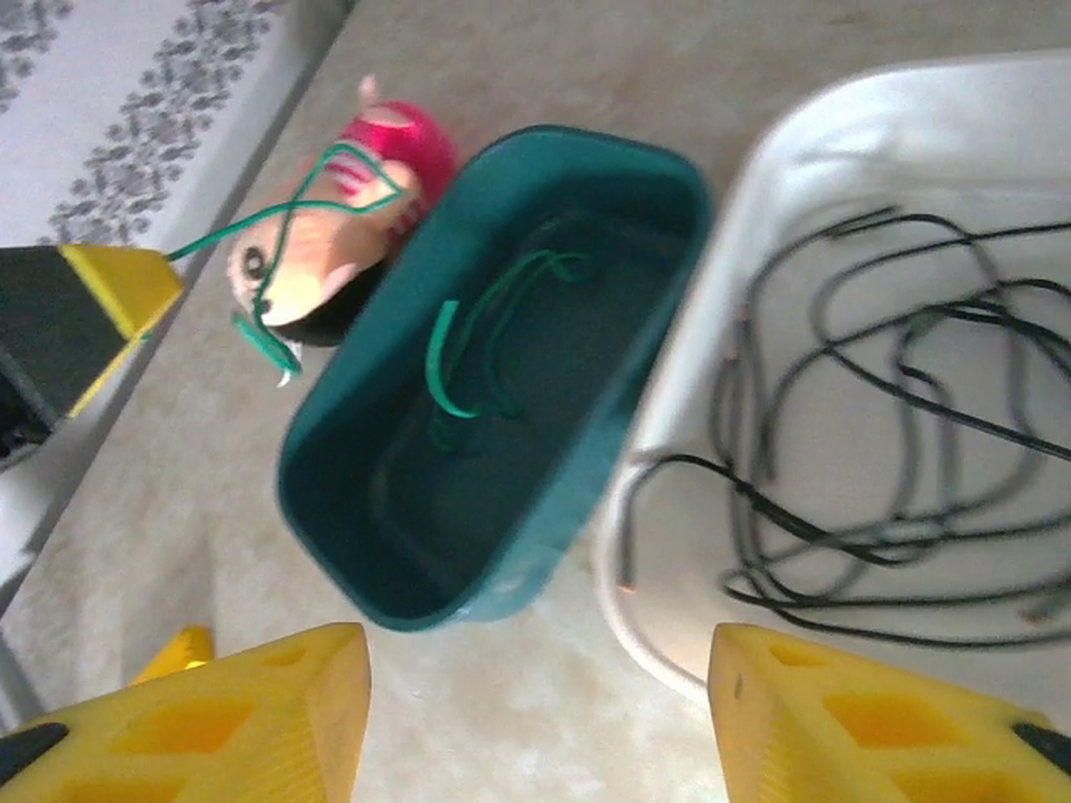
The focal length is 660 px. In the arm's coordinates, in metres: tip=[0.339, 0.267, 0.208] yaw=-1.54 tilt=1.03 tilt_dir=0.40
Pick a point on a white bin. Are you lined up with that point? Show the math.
White bin: at (804, 168)
Where the gripper would land if it went straight down: (803, 707)
Gap right in the image ~ 0.047 m
Gap up in the image ~ 0.205 m
Image right, in the arm's axes = (cos(yaw), sin(yaw)) = (cos(-1.54), sin(-1.54)) = (0.031, -1.000)
Image up, in the arm's axes = (-sin(yaw), cos(yaw)) = (1.000, 0.031)
Move = gap right * image right + gap up * image up = 0.047 * (0.031, -1.000) + 0.205 * (1.000, 0.031) = (0.206, -0.041) m
Target = tip + move = (0.339, 0.267) + (0.206, -0.041) = (0.545, 0.226) m
Length of the move = sqrt(0.206**2 + (-0.041)**2) = 0.210 m
Lined up (within 0.02 m)? 0.210 >= 0.02, so no
